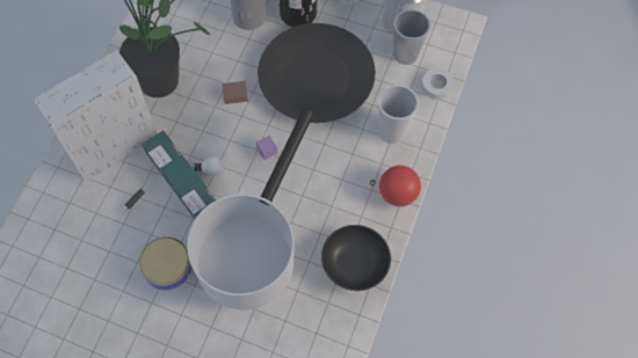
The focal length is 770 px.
(1) Need to know if point (80, 46) is further from the camera than the pot located at (247, 240).
Solution: yes
(2) Need to know if the cup located at (412, 28) is further from the camera than point (613, 300).
Solution: no
(3) Measure point (92, 196) to the pot located at (247, 240), straight line. (in feet) No need to be exact.
Solution: around 1 ft
(4) At what distance from the camera does the box located at (179, 173) appear? (in feet) No need to be exact.
Solution: around 4 ft
(5) Let me know the depth of point (64, 102). (in feet) No need to be exact.
Solution: around 4 ft
(6) Tell me whether point (280, 14) is closer to the camera than point (385, 262).
Solution: no
(7) Are the camera and point (371, 83) separated by more than 11 ft?
Solution: no
